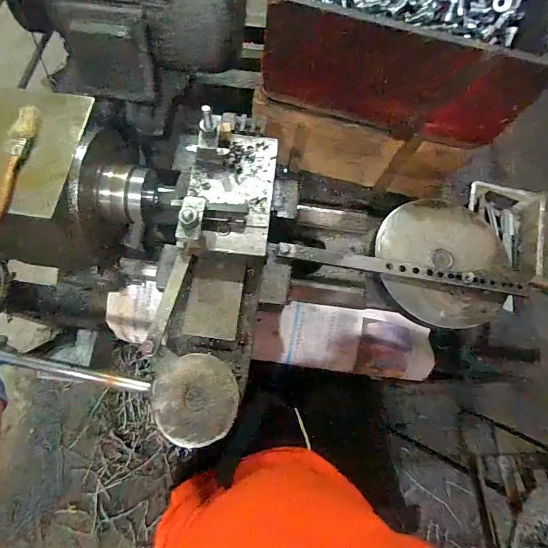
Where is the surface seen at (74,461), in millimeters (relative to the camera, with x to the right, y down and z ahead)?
(-654, 610, 1160)

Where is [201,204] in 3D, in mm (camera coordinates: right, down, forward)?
(-88, -83, 418)

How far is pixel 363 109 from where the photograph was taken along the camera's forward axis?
0.558 meters

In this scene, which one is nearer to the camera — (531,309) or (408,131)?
(408,131)

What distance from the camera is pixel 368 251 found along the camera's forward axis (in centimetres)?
55.8

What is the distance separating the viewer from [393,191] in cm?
68.5

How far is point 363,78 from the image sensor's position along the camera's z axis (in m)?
0.527

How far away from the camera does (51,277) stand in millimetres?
613

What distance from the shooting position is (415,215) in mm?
543

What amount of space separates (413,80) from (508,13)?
0.148m

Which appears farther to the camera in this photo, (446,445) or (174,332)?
(446,445)

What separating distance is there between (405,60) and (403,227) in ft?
0.763

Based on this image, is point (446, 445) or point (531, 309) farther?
point (446, 445)

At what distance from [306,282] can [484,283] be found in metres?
0.236

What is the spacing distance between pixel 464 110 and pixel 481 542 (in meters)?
0.693

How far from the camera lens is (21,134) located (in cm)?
34.9

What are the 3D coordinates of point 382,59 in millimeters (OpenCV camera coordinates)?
(153, -306, 504)

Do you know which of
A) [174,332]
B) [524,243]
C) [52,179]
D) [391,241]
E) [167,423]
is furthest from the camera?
[524,243]

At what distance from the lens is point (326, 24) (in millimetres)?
484

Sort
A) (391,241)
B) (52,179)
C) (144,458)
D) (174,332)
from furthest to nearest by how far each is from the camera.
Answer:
1. (144,458)
2. (391,241)
3. (174,332)
4. (52,179)

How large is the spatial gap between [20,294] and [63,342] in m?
0.114

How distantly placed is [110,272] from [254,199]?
23.6cm

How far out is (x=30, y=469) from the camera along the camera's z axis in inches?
44.01
